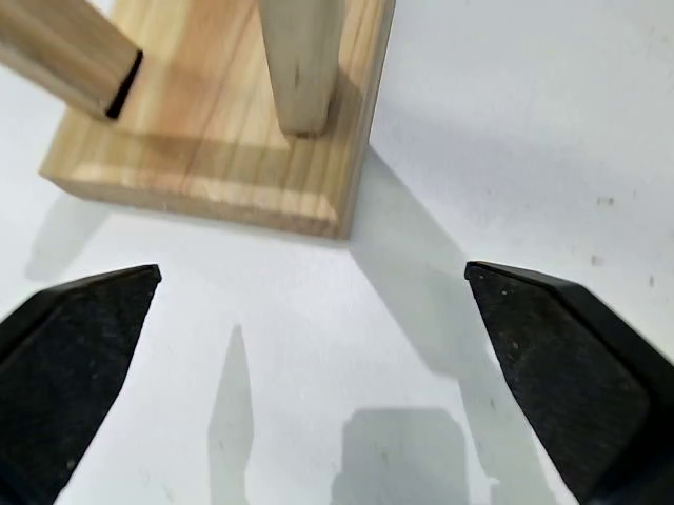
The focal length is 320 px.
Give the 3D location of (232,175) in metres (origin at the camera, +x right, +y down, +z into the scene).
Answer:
(-0.042, -0.037, 0.131)

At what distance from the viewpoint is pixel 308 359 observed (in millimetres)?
127

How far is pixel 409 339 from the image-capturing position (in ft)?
0.401

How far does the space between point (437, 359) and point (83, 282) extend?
4.35 inches

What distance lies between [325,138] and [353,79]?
0.029m

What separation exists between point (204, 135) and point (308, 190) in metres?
0.055

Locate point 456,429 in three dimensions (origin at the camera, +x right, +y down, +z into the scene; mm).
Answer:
(43, 58, 112)

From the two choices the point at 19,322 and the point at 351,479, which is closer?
the point at 19,322

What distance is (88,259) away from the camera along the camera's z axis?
0.159 metres

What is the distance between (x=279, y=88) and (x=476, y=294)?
9.2 centimetres

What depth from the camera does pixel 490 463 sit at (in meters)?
0.108

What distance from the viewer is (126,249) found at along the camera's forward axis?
156 millimetres

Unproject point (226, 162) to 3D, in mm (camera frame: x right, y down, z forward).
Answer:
(-45, -43, 133)

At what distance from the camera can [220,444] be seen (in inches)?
4.90

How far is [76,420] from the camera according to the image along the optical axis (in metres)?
0.067

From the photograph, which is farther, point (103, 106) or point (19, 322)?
point (103, 106)

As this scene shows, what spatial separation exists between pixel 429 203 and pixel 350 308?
0.056m

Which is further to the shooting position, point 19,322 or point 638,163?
point 638,163

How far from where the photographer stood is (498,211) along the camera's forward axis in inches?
5.08

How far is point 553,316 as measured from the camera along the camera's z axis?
65 mm

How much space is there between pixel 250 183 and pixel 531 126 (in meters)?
0.121
